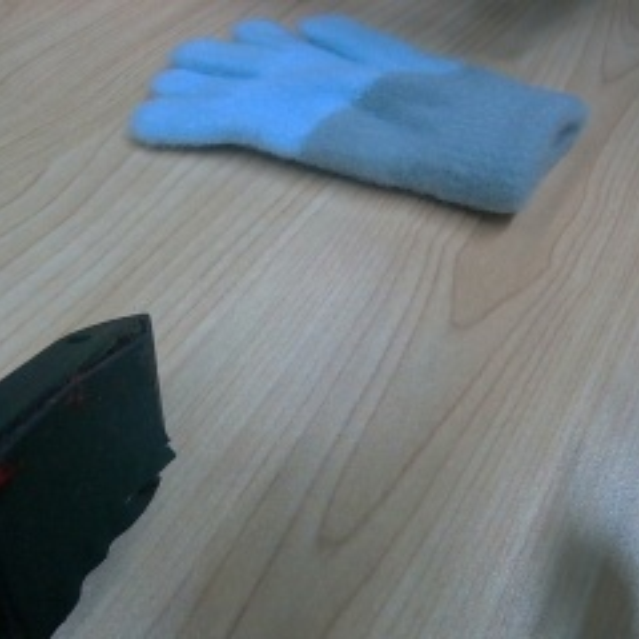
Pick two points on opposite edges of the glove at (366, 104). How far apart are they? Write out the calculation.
Physical span ≈ 13.4 cm
Edge pixels: (172, 66), (570, 144)
Span in pixels = √((570 − 172)² + (144 − 66)²) = 406 px
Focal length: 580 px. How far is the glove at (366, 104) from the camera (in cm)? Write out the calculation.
Distance = focal length × physical span / span in pixels = 580 × 13.4 / 406 = 19.1 cm
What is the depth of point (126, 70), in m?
0.20
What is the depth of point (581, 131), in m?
0.19
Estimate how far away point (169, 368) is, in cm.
13.0
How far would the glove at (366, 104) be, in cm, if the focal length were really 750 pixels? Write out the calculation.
Distance = focal length × physical span / span in pixels = 750 × 13.4 / 406 = 24.8 cm
